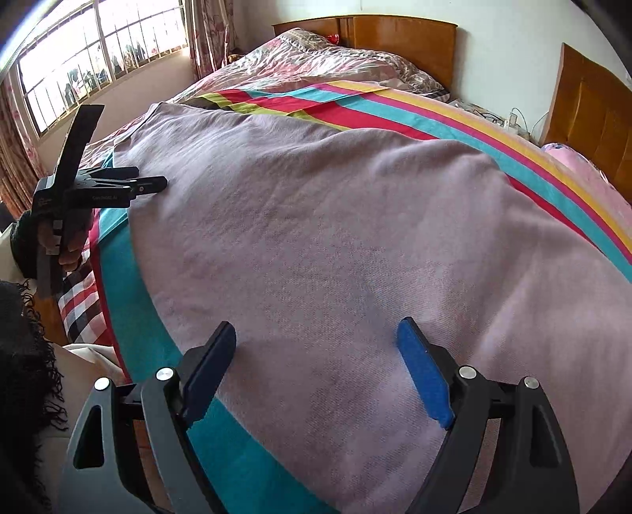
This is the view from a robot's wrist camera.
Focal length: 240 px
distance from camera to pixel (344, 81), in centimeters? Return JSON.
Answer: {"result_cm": 44.8}
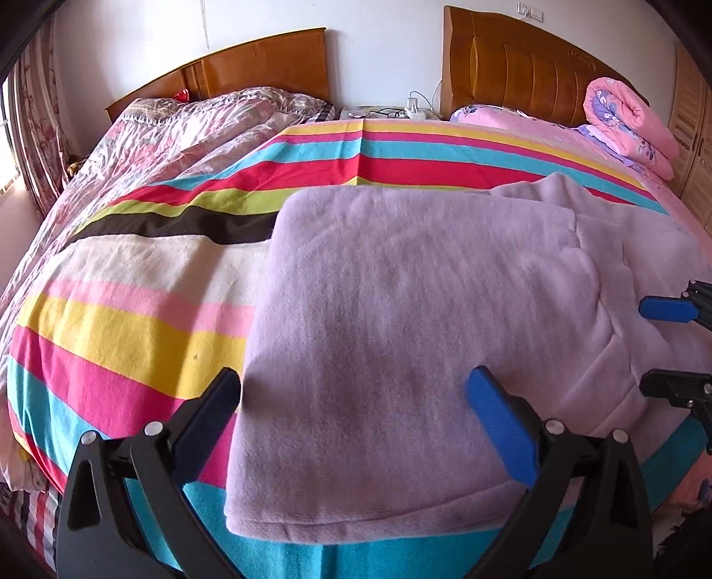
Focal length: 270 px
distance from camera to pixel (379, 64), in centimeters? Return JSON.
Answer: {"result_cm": 106.6}
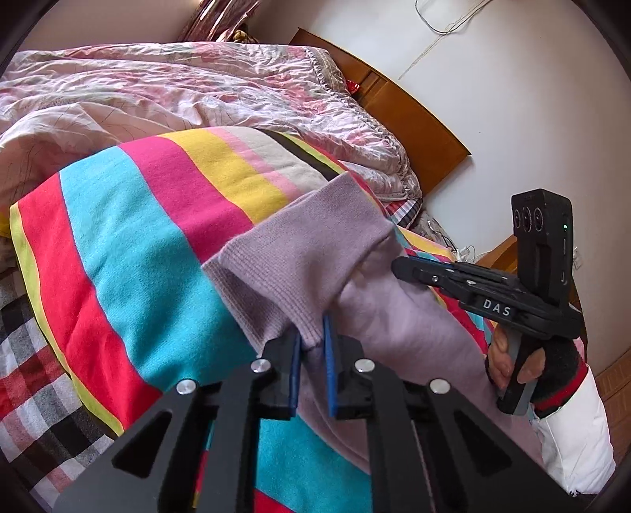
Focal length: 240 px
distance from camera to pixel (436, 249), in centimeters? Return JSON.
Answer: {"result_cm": 47.9}
